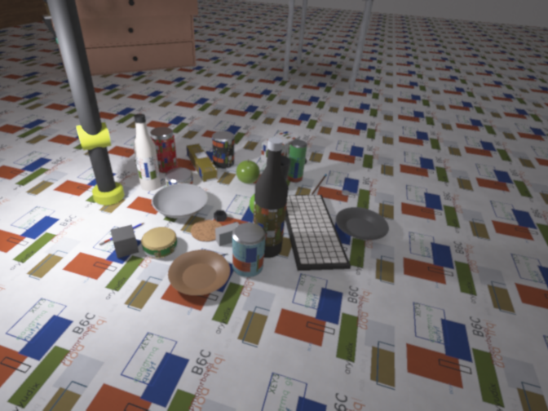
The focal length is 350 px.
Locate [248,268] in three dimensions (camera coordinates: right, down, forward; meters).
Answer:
(-0.059, 0.143, 0.797)

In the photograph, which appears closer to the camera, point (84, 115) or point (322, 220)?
point (84, 115)

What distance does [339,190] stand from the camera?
1.147 meters

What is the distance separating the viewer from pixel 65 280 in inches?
30.26

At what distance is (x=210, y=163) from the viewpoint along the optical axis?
115.5cm

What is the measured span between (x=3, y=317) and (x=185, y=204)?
19.58 inches

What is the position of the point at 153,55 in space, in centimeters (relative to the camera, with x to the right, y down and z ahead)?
(-69.8, -86.7, 201.5)

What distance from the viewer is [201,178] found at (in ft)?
3.728

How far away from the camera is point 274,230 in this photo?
82.5 centimetres

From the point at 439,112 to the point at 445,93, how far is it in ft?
1.090

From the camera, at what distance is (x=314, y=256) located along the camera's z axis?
2.863 ft

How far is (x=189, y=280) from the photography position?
31.18 inches

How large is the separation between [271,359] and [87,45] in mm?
1895

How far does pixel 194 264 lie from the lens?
833 millimetres

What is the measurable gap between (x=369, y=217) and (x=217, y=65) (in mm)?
1633

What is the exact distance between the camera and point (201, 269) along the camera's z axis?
2.699ft

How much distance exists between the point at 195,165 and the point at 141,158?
21.6 centimetres

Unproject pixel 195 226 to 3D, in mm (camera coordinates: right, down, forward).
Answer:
(-213, 57, 946)

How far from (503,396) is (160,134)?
1.042 m
